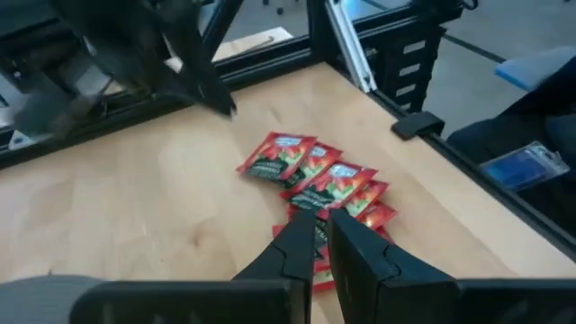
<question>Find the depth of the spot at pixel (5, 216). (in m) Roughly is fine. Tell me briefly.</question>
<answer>Roughly 0.31 meters.</answer>
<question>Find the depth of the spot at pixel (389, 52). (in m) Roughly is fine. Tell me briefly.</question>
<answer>Roughly 0.50 meters.</answer>
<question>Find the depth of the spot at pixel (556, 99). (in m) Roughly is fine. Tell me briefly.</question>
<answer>Roughly 0.61 meters.</answer>
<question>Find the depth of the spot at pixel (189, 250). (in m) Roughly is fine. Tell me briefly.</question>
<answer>Roughly 0.26 meters.</answer>
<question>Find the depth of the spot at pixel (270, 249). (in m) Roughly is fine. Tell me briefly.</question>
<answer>Roughly 0.07 meters.</answer>
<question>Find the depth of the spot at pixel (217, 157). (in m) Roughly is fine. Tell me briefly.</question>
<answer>Roughly 0.34 meters.</answer>
